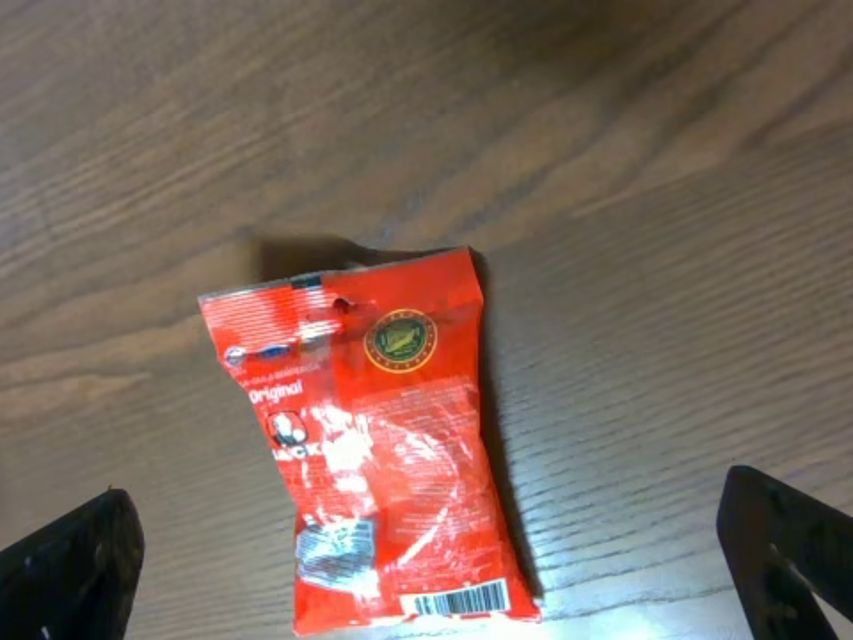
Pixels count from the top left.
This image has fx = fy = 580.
**How far is the fingertip position from the packet? In millimeters, please. Just the number.**
141

